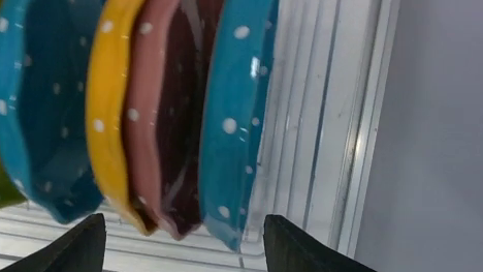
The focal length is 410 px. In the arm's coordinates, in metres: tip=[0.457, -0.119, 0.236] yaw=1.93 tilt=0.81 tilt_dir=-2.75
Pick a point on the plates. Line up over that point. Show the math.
Plates: pixel (74, 85)
Going straight down, the gripper lands at: (188, 192)
Offset right in the image ≈ -0.079 m
Offset up in the image ≈ 0.071 m
Image right, in the arm's axes = (cos(yaw), sin(yaw)) = (cos(1.93), sin(1.93)) = (-0.352, 0.936)
Image up, in the arm's axes = (-sin(yaw), cos(yaw)) = (-0.936, -0.352)
Move = offset right · image right + offset up · image up = -0.079 · (-0.352, 0.936) + 0.071 · (-0.936, -0.352) = (-0.039, -0.099) m
Goal = tip + move = (0.457, -0.119) + (-0.039, -0.099) = (0.418, -0.218) m
Length of the move = √((-0.039)² + (-0.099)²) = 0.106 m
Lined up to begin with (within 0.02 m)? 0.106 ≥ 0.02, so no
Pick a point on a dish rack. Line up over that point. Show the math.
Dish rack: pixel (319, 64)
Going straight down, the gripper lands at: (188, 192)
Offset right in the image ≈ 0.122 m
Offset up in the image ≈ 0.106 m
Image right, in the arm's axes = (cos(yaw), sin(yaw)) = (cos(1.93), sin(1.93)) = (-0.352, 0.936)
Image up, in the arm's axes = (-sin(yaw), cos(yaw)) = (-0.936, -0.352)
Move = offset right · image right + offset up · image up = 0.122 · (-0.352, 0.936) + 0.106 · (-0.936, -0.352) = (-0.142, 0.077) m
Goal = tip + move = (0.457, -0.119) + (-0.142, 0.077) = (0.315, -0.042) m
Length of the move = √((-0.142)² + 0.077²) = 0.162 m
Lined up to begin with (within 0.02 m)? 0.162 ≥ 0.02, so no
